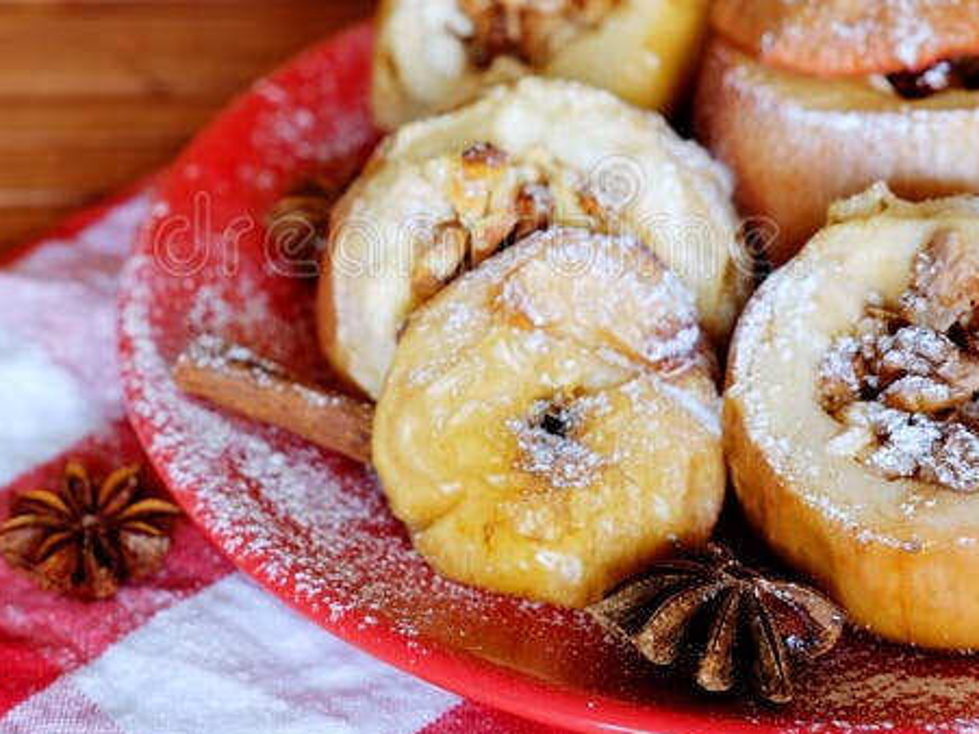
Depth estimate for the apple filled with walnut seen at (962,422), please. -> About 36.4 centimetres
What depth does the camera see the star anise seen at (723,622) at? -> About 35.2 centimetres
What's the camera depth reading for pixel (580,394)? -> About 37.7 centimetres
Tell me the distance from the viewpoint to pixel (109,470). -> About 42.1 centimetres
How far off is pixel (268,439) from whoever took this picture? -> About 40.0 centimetres
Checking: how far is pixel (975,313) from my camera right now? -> About 37.3 centimetres
